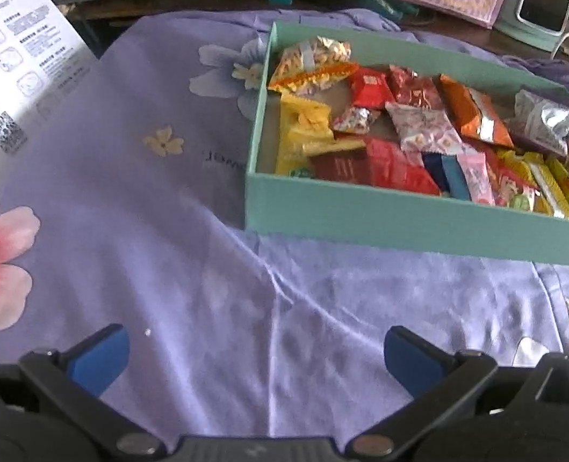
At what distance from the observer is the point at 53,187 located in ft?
0.965

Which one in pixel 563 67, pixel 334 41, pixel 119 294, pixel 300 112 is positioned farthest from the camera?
pixel 563 67

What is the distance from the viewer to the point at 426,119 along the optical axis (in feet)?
1.119

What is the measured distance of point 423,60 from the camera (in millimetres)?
401

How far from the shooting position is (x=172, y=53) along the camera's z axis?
42.3 cm

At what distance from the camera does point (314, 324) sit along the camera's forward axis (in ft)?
0.793

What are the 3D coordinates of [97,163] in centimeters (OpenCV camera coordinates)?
(-15.9, -5.8, 31.1)

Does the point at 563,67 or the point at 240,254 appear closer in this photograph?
the point at 240,254

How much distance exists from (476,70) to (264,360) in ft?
1.298

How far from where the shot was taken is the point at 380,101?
376 mm

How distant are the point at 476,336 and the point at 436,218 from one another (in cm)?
8.8

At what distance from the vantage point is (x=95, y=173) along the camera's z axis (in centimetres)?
30.4

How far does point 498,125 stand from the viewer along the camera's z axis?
352mm

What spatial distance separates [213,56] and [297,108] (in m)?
0.151

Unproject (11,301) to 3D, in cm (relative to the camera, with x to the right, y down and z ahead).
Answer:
(-19.1, 5.1, 23.0)

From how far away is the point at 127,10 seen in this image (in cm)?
50.7

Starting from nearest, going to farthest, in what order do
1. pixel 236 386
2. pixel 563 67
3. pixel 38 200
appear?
pixel 236 386
pixel 38 200
pixel 563 67

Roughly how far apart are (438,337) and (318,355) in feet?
0.276

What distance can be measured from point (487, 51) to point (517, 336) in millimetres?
470

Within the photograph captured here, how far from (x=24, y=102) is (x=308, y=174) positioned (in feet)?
1.236

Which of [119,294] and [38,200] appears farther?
[38,200]

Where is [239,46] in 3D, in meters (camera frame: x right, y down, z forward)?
(-0.051, -0.223, 0.442)

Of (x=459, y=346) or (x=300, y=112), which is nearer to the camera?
(x=459, y=346)
